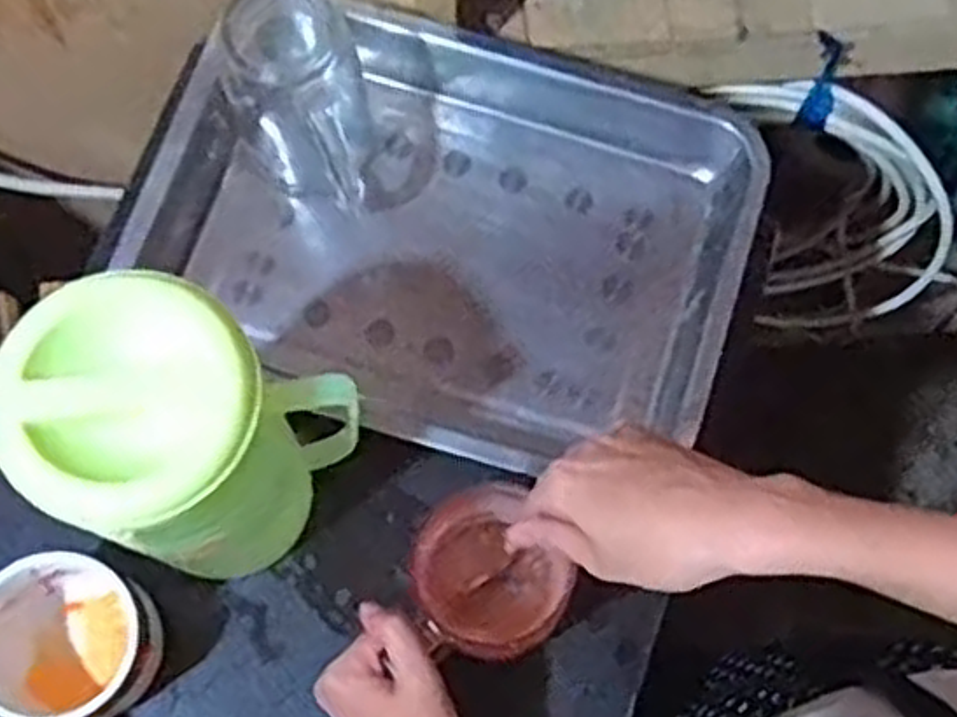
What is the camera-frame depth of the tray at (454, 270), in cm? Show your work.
Edge pixels: (143, 154), (732, 324)
Real span across the view ~ 37.5 cm
Apparent span = sqrt((732 - 143)**2 + (324 - 154)**2) = 613 px
Focal length ~ 1120 px
Depth = focal length * real span / apparent span = 1120 * 37.5 / 613 = 68.5 cm
